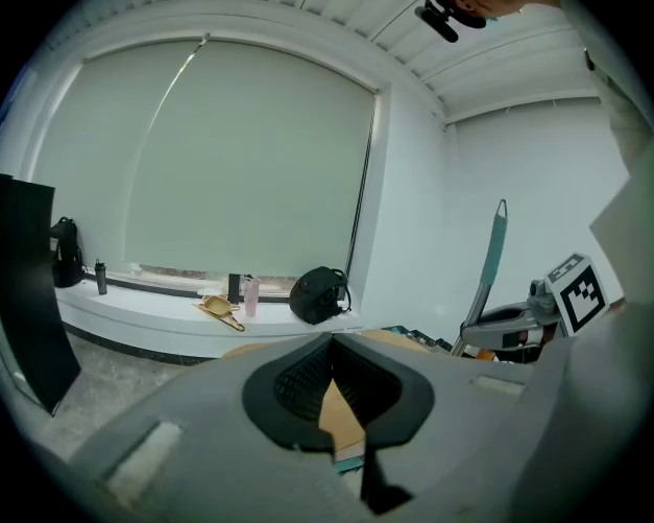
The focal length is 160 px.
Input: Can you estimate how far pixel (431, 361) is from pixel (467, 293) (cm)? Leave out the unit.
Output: 185.5
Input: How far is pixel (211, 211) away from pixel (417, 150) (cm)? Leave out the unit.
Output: 179.2
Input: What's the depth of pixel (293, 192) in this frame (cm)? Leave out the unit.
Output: 104.8
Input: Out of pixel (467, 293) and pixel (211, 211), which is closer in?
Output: pixel (211, 211)
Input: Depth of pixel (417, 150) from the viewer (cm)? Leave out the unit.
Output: 118.8
